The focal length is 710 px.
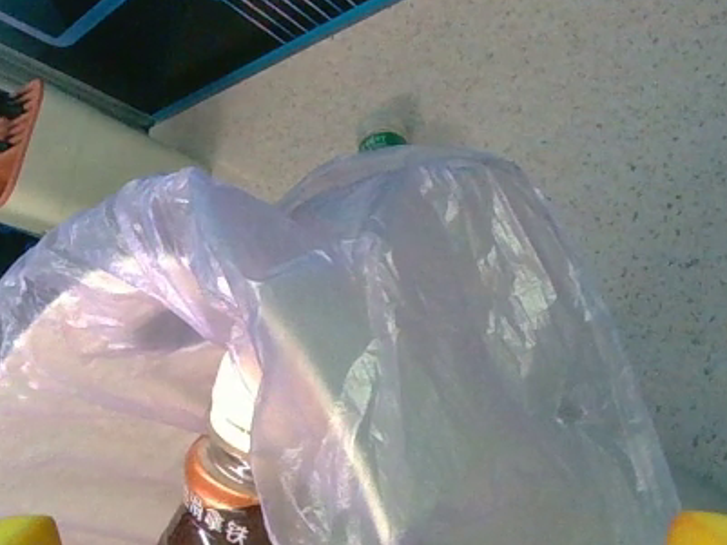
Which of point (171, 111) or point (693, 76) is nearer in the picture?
point (693, 76)

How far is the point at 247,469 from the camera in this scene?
16.6 centimetres

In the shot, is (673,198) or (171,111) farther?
(171,111)

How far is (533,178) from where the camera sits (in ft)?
1.591

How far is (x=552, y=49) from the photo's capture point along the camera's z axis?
0.506 metres

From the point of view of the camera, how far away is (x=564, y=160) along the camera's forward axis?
1.548 feet

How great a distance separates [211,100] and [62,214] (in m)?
0.256

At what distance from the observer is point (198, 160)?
2.728ft

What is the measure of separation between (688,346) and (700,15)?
0.674ft

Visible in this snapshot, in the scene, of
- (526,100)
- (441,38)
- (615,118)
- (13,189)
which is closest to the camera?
(615,118)

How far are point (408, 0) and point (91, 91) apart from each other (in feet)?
1.641

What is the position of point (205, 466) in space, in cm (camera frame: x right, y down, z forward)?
(-3.9, 4.7, 17.2)

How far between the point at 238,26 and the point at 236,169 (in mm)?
156

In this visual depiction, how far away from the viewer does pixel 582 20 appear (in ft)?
1.626

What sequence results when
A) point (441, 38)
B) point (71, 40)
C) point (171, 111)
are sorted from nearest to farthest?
point (441, 38) → point (71, 40) → point (171, 111)

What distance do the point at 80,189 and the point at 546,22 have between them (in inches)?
17.80

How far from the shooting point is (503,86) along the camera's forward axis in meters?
0.529

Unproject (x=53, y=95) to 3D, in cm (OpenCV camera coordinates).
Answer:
(-29.5, -16.9, 67.1)

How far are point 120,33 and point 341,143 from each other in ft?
1.146

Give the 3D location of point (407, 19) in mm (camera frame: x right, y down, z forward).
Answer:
(38, -225, 635)

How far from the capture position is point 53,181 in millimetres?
667

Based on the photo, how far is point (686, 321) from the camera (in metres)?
0.385

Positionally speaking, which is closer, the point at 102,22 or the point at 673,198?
the point at 673,198
